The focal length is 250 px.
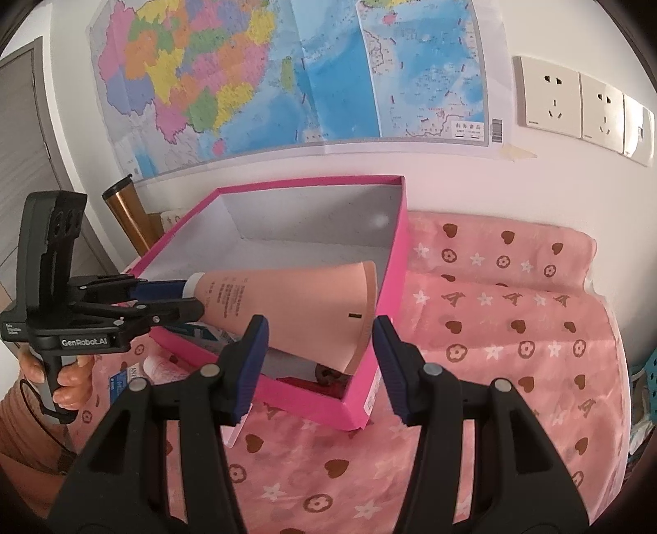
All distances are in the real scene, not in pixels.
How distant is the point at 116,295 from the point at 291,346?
0.561 feet

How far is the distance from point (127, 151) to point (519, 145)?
84.1cm

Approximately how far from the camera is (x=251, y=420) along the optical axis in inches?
7.74

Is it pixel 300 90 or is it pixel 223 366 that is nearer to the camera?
pixel 223 366

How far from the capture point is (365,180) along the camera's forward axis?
280mm

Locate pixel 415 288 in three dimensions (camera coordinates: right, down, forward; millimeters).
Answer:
(113, 35, 278)

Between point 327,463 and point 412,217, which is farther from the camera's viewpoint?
point 412,217

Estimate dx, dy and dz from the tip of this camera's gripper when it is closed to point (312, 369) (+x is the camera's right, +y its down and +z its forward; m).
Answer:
(-0.007, 0.071, 0.100)

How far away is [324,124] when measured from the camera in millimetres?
291

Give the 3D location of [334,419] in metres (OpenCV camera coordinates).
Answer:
(0.011, 0.112, 0.150)

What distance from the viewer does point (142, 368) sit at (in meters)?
0.24

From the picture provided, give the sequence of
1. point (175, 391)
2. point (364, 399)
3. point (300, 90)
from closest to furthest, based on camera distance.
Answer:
point (175, 391), point (364, 399), point (300, 90)

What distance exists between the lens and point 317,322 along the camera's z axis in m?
0.13

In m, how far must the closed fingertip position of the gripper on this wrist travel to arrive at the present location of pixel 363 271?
0.04

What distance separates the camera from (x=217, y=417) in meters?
0.06

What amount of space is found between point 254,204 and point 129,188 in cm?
32.2

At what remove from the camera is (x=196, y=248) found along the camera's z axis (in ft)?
1.16

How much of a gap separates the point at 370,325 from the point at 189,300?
0.13 m

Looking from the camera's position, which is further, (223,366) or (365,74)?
(365,74)

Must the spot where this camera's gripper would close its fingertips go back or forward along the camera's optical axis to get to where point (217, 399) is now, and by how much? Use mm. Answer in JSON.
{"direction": "back", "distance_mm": 63}

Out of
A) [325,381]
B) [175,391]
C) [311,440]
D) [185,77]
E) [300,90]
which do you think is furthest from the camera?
[185,77]

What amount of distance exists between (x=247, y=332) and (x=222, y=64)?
383 millimetres

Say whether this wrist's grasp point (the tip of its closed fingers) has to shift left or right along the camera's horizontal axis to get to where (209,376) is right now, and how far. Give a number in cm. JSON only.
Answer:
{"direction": "left", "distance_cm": 3.7}

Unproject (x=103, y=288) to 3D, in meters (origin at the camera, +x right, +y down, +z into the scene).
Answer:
(-0.186, 0.026, 0.158)

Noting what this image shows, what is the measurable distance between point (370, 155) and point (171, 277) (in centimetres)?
31.5

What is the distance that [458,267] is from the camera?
0.29 meters

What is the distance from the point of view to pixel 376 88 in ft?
0.77
